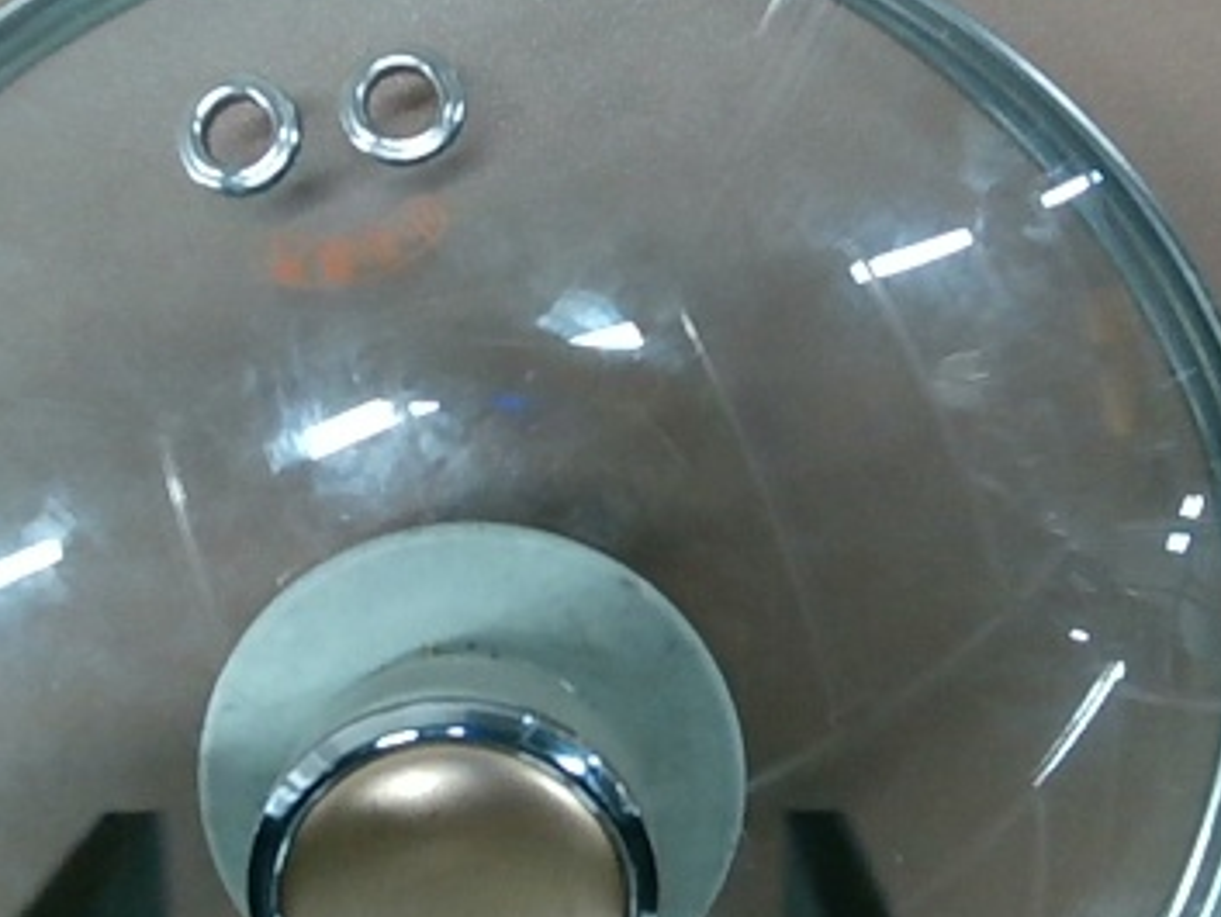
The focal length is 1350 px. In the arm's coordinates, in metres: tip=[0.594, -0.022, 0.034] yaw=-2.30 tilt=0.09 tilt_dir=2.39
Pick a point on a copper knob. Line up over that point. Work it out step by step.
Copper knob: at (454, 897)
Going straight down, the gripper lands at: (473, 864)
Error right in the image ≈ 0.000 m
Error up in the image ≈ 0.016 m (as if seen from straight overhead; perspective puts the point's pixel below the landing spot)
Image right, in the arm's axes = (cos(yaw), sin(yaw)) = (cos(-2.30), sin(-2.30)) = (-0.666, -0.746)
Image up, in the arm's axes = (-sin(yaw), cos(yaw)) = (0.746, -0.666)
Move = error right · image right + error up · image up = 0.000 · (-0.666, -0.746) + 0.016 · (0.746, -0.666) = (0.012, -0.011) m
New position = tip + move = (0.594, -0.022) + (0.012, -0.011) = (0.606, -0.033) m
Distance to move = √(0.012² + (-0.011)²) = 0.016 m
Lined up before the move (within 0.02 m)? 0.016 < 0.02, so yes
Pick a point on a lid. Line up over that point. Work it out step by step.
Lid: at (475, 271)
Going straight down, the gripper lands at: (473, 864)
Error right in the image ≈ 0.000 m
Error up in the image ≈ 0.069 m
Image right, in the arm's axes = (cos(yaw), sin(yaw)) = (cos(-2.30), sin(-2.30)) = (-0.666, -0.746)
Image up, in the arm's axes = (-sin(yaw), cos(yaw)) = (0.746, -0.666)
Move = error right · image right + error up · image up = 0.000 · (-0.666, -0.746) + 0.069 · (0.746, -0.666) = (0.051, -0.046) m
New position = tip + move = (0.594, -0.022) + (0.051, -0.046) = (0.645, -0.068) m
Distance to move = √(0.051² + (-0.046)²) = 0.069 m
Lined up before the move (within 0.02 m)? 0.069 ≥ 0.02, so no
